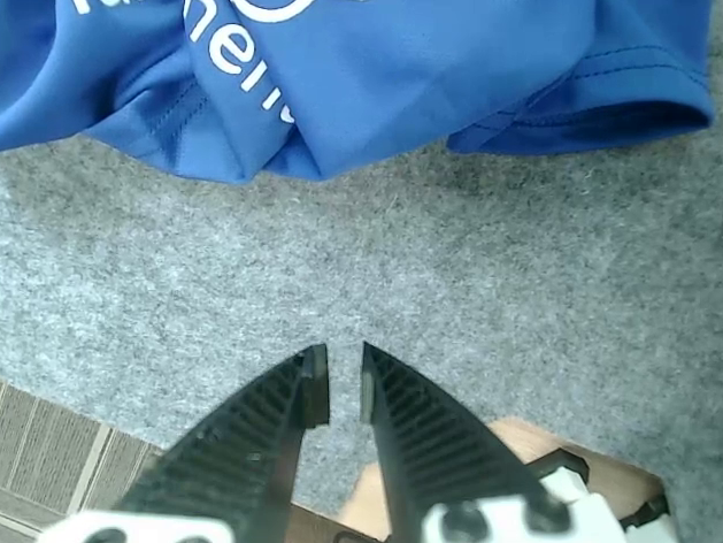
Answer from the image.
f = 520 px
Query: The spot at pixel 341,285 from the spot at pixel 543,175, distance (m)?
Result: about 0.087 m
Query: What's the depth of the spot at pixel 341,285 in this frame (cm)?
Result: about 20.9 cm
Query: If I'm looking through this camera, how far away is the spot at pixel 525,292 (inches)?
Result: about 8.0 in
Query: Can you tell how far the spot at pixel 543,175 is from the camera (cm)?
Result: about 19.0 cm
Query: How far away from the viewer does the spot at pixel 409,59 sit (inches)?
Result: about 5.6 in
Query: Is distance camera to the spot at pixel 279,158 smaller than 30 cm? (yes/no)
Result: yes
